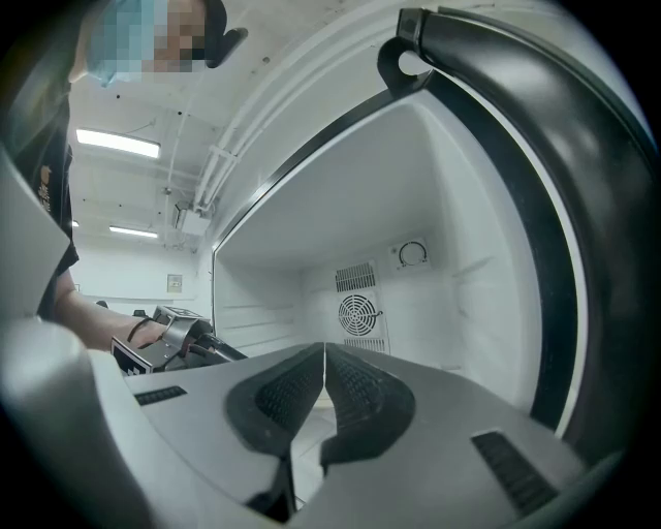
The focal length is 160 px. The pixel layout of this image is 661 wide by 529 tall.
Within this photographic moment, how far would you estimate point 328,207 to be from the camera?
6.85 inches

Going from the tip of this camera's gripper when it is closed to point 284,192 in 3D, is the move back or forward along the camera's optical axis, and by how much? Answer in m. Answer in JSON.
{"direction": "forward", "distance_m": 0.039}

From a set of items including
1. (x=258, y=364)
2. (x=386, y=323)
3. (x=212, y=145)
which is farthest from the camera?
(x=212, y=145)

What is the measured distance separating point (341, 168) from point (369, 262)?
0.663 feet

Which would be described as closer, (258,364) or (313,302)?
(258,364)

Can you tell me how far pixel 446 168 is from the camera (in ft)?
0.244

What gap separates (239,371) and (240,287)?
272 millimetres

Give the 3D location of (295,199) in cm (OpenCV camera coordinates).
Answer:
(-3.2, -6.9, 15.7)

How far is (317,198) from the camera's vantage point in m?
0.158

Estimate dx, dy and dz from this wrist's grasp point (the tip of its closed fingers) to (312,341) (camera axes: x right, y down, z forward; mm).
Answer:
(-26, 136, 258)

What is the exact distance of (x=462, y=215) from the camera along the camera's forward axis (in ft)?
0.259

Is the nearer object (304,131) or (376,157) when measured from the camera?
(376,157)

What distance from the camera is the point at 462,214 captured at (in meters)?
0.078

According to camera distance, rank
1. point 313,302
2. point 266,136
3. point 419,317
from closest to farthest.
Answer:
point 419,317 < point 313,302 < point 266,136

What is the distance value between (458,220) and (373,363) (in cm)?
11.1

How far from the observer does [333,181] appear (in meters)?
0.135

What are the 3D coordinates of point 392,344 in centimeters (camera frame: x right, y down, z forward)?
(11.9, 14.1, 24.8)

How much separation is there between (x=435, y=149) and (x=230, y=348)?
28.9 centimetres

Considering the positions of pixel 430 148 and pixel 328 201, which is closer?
pixel 430 148

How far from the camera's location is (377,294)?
27.6 cm

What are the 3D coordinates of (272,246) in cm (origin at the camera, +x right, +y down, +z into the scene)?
(-9.2, -3.3, 26.1)

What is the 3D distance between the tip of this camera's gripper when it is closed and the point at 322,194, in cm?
13.4

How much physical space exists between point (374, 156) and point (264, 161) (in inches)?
87.33

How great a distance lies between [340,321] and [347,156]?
29.1cm

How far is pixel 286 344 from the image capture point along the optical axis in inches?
13.64

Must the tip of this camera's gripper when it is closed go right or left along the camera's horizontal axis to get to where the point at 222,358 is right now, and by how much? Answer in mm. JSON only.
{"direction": "left", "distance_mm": 121}

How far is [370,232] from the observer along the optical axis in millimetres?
248
